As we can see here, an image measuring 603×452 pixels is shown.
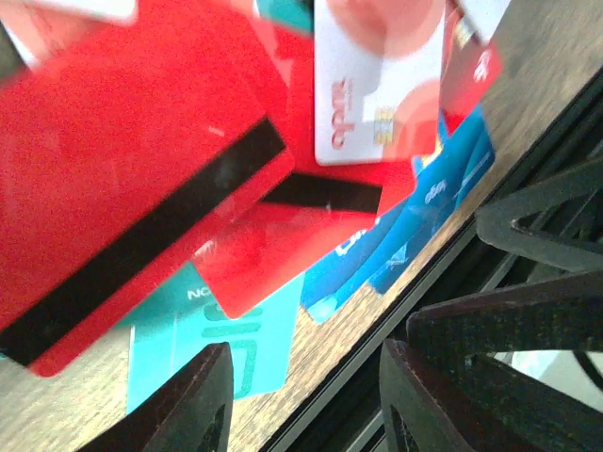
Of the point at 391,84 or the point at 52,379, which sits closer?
the point at 52,379

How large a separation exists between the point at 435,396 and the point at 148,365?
0.273 feet

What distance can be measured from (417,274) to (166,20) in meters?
0.146

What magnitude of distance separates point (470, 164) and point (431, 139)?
3.3 cm

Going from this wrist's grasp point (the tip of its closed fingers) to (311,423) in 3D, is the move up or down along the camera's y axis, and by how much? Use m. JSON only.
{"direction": "down", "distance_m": 0.057}

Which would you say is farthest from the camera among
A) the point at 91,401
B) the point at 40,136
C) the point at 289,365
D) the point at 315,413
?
the point at 315,413

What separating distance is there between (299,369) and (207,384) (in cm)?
7.8

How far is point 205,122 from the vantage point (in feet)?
0.305

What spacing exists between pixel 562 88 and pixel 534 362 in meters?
0.181

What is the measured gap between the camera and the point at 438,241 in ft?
0.546

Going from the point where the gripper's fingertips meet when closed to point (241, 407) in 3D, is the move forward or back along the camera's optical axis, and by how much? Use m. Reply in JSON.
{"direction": "forward", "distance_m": 0.038}

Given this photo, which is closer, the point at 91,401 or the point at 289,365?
the point at 91,401

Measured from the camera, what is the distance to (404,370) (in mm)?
74

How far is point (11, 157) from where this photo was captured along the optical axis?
0.075m

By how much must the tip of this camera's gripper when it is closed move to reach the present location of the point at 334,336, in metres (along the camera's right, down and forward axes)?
(0.011, 0.008, 0.053)

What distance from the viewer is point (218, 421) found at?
82 millimetres

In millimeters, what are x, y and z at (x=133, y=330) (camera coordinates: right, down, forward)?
(-48, 29, 103)

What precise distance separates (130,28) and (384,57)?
0.245ft

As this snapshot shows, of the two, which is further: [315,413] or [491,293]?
[315,413]

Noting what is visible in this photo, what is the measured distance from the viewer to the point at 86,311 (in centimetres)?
9.1

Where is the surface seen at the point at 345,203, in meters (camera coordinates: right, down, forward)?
(0.014, -0.009, 0.126)

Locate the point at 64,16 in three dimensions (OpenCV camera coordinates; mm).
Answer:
(-48, -43, 73)

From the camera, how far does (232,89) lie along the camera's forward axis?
0.308ft

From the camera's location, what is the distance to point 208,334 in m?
0.116

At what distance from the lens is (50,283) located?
8.5 cm

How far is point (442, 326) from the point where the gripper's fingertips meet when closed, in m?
0.035

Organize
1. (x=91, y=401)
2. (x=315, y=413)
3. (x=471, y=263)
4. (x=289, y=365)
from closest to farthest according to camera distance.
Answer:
1. (x=91, y=401)
2. (x=289, y=365)
3. (x=315, y=413)
4. (x=471, y=263)
